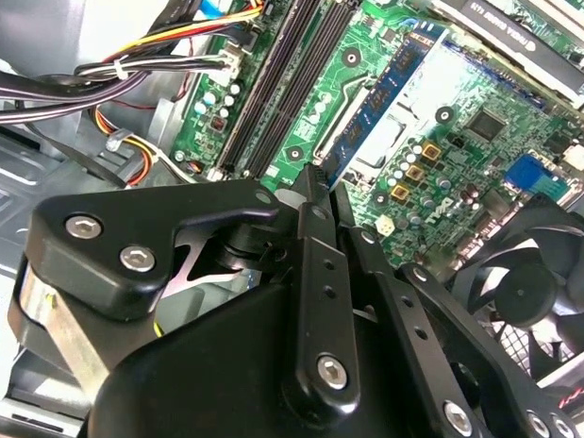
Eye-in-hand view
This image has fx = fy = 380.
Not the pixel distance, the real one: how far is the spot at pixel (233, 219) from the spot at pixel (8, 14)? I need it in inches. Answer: 10.3 in
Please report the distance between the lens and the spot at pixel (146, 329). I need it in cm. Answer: 7.3 cm
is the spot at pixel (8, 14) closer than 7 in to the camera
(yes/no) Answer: no
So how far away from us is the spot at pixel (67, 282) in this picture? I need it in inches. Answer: 2.8 in
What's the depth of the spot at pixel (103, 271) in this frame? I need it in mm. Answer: 68 mm
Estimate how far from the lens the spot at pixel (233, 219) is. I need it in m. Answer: 0.105 m
